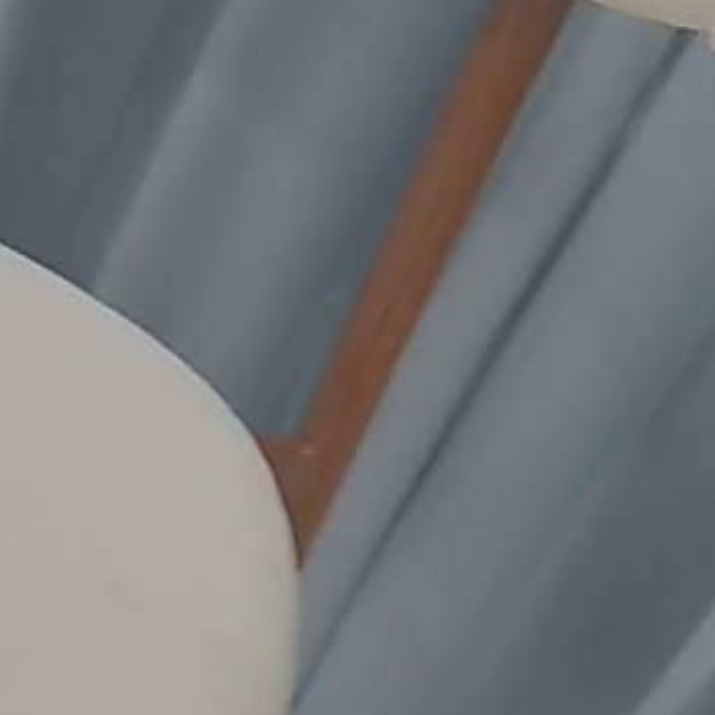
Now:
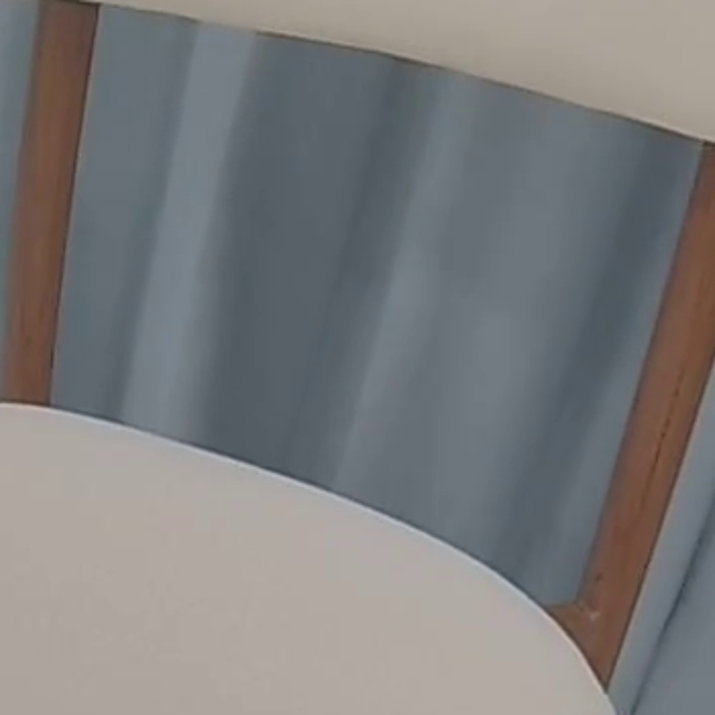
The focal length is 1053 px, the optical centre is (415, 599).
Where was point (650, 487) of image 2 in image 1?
[387, 323]
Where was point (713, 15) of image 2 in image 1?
out of view
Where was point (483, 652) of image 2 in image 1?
[158, 444]
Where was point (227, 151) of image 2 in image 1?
out of view
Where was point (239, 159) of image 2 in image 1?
out of view
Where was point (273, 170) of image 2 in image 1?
out of view
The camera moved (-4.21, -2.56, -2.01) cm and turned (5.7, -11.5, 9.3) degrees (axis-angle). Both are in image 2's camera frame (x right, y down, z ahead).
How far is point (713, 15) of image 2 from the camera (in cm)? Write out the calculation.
Match in image 1: out of view, so can't triangulate
Depth ≈ 30.0 cm
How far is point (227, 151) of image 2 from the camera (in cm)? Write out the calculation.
Match in image 1: out of view, so can't triangulate
Depth ≈ 63.4 cm
